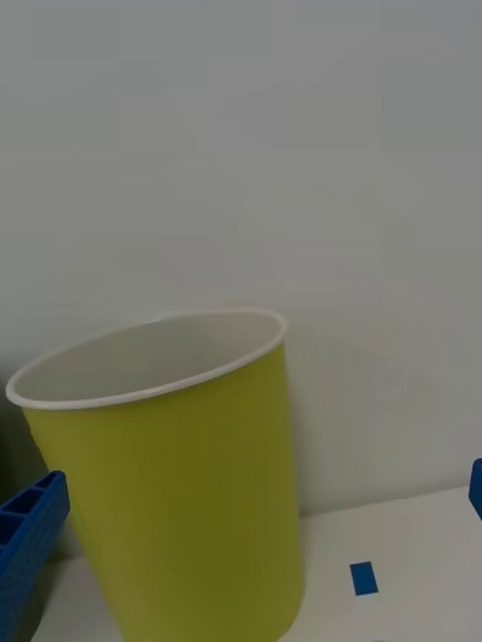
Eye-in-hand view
Prompt: Which of the point at 246,383 and the point at 349,183 is at the front, depth-wise?
Response: The point at 246,383.

Prompt: Which of the point at 246,509 and the point at 415,117 is at the front, depth-wise?
Response: The point at 246,509.

Prompt: Which of the point at 230,513 and the point at 253,221 is at the front, depth-wise?
Response: The point at 230,513.

Prompt: Between the point at 253,221 and the light green bin at 183,489, how far is it?
Response: 23.8cm.

Prompt: Give the 3D distance separating the point at 349,183 and the point at 246,509.
Response: 28.3cm.

Prompt: I want to know how far the light green bin at 183,489 is from the camera.
Response: 34.0cm.

Prompt: Estimate how far from the lens the point at 246,410 is.
Response: 34.7cm.

Prompt: Checking: how far is the point at 415,117 from the point at 246,410?
Response: 29.2cm.

